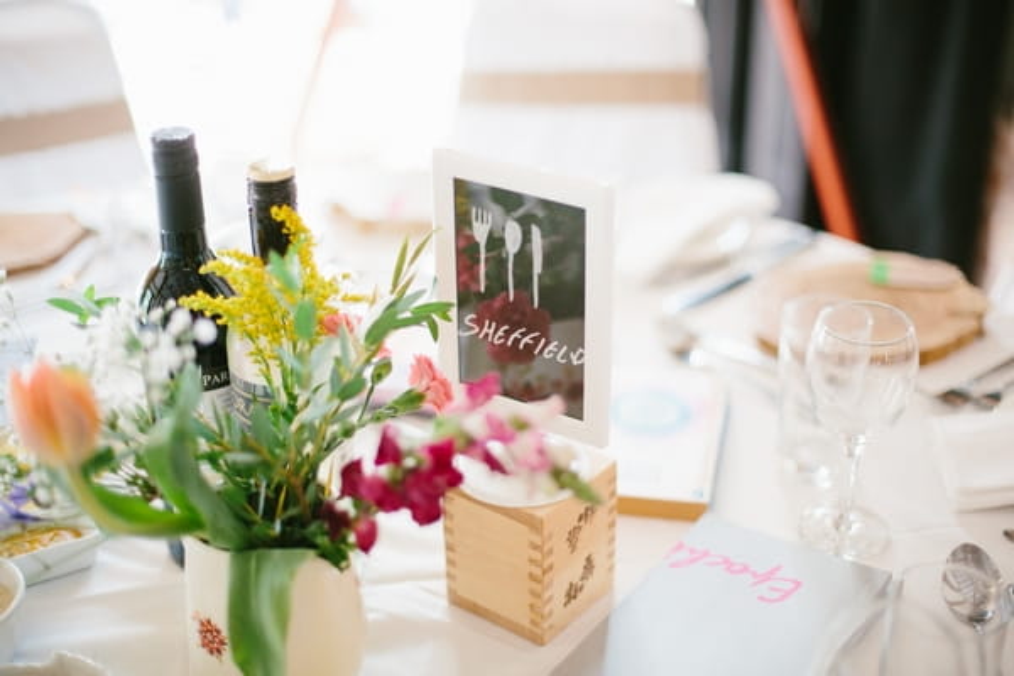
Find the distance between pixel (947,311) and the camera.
138.3 centimeters
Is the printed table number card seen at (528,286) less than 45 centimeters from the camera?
No
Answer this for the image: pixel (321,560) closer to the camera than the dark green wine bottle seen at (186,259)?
Yes
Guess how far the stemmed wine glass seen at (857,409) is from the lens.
114.1 centimeters
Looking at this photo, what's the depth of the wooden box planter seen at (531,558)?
104.6 centimeters
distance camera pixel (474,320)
110.0 centimeters
